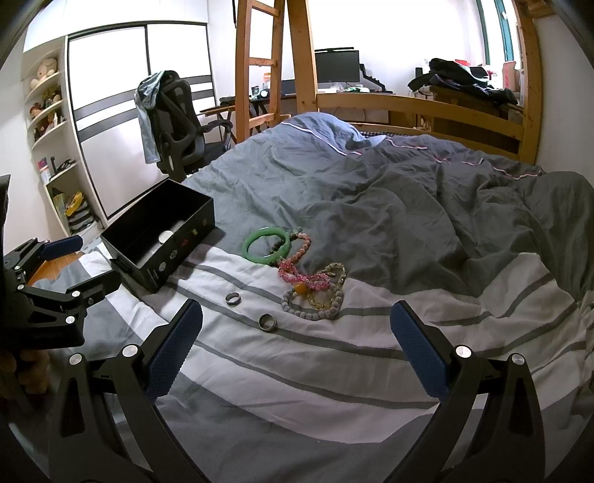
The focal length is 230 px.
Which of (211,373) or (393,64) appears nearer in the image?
(211,373)

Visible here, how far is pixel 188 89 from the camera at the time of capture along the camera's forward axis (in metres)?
1.11

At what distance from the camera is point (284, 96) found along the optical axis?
1.70 metres

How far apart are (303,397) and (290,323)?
83mm

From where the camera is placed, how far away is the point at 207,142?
2.26 metres

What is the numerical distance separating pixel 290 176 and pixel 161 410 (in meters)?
0.49

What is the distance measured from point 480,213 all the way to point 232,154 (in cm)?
58.4

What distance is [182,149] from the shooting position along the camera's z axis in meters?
1.33

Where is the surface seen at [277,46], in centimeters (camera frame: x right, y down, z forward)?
(-8.9, -87.7, 76.2)

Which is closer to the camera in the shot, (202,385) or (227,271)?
(202,385)

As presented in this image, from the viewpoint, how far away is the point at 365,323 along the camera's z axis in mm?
220

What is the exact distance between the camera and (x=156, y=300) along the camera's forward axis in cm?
27.5

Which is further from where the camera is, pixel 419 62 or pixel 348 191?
pixel 419 62

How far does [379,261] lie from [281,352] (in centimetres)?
16.4

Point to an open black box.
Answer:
[160, 242]

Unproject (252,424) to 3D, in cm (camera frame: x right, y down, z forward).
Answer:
(-4.0, 16.3, 15.3)

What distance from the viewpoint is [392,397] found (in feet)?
0.53

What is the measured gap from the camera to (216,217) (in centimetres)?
41.6

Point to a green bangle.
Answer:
[266,245]
